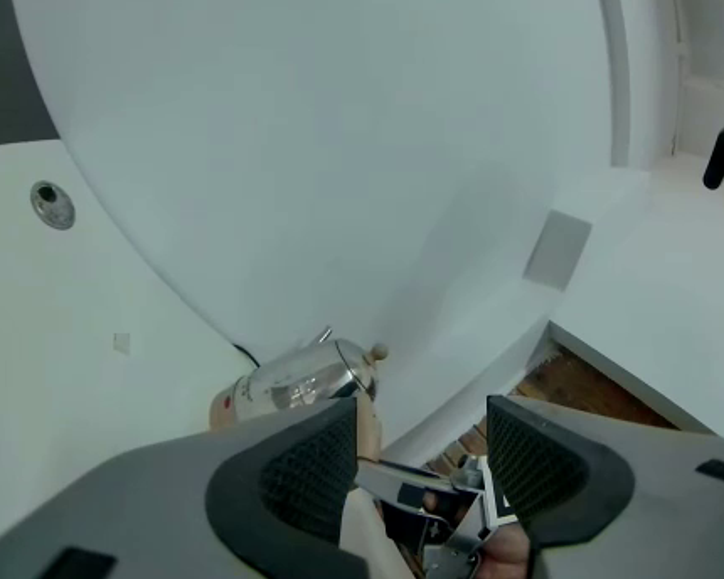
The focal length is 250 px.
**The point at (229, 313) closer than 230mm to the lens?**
nope

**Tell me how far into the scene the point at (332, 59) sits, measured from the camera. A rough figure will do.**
about 305mm

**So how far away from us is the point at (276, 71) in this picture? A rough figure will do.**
about 294mm

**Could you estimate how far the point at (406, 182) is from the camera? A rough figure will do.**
about 442mm

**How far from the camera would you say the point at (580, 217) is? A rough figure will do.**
about 520mm

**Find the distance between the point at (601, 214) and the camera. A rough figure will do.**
about 492mm

